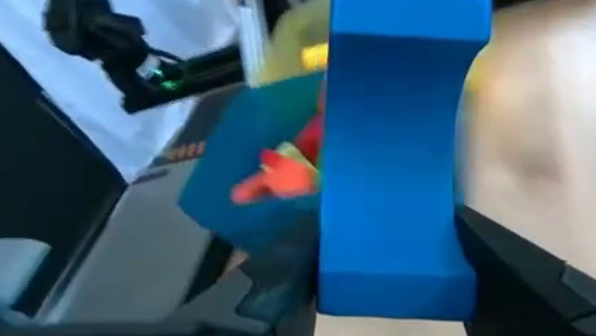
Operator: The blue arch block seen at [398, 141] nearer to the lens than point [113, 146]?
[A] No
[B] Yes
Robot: B
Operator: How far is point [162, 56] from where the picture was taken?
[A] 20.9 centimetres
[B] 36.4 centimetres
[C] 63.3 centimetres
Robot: C
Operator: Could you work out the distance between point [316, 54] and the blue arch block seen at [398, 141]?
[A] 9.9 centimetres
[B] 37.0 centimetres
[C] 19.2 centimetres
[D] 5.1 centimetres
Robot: B
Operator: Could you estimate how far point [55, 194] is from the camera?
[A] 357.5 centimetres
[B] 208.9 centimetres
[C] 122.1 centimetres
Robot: B
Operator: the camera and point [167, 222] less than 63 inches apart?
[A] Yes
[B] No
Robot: B
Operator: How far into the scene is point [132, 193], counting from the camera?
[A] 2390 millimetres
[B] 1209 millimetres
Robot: A
